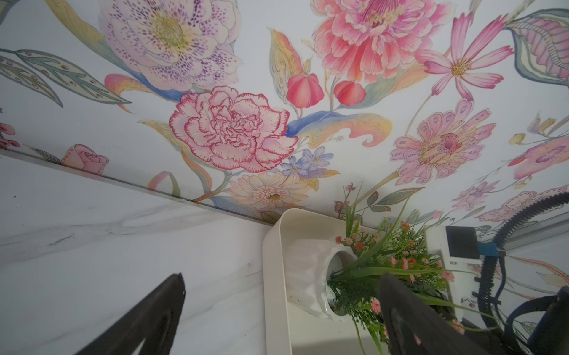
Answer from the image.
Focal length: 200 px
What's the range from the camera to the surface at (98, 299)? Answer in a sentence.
Measured from the camera, the surface at (98, 299) is 9 inches away.

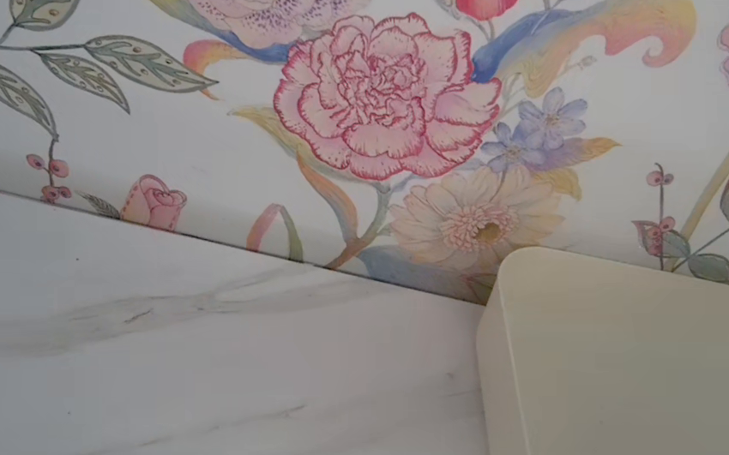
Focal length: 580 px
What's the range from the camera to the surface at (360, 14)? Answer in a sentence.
Measured from the camera, the surface at (360, 14) is 15 inches away.

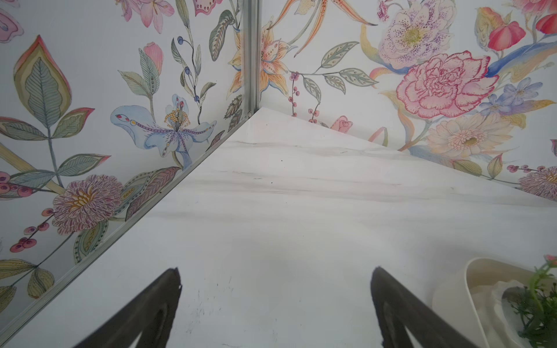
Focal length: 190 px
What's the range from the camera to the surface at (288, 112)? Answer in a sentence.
Measured from the camera, the surface at (288, 112) is 23 inches away.

